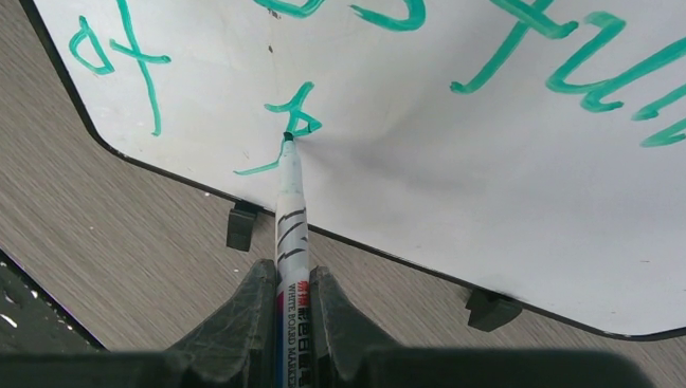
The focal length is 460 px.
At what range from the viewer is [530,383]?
0.034 meters

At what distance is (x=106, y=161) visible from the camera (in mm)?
259

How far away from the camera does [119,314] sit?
28.0cm

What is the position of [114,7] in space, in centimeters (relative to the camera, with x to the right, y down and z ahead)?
(-7.3, -6.0, 14.3)

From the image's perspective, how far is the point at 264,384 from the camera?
87 mm

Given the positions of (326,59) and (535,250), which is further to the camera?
(535,250)

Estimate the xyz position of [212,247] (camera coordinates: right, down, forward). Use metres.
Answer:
(-0.079, 0.033, 0.269)

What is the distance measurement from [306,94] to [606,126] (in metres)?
0.087

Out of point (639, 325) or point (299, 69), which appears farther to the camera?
point (639, 325)

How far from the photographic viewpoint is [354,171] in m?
0.183

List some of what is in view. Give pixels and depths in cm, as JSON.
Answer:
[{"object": "whiteboard marker", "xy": [291, 224], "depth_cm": 14.0}]

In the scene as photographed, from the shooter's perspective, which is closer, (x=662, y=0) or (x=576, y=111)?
(x=662, y=0)

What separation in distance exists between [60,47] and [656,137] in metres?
0.199

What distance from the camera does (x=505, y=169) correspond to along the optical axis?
0.513 ft

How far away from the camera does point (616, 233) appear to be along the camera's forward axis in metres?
0.169

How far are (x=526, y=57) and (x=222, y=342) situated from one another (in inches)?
3.84

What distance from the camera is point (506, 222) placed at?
0.597 feet

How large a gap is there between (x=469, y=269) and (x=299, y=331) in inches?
5.27
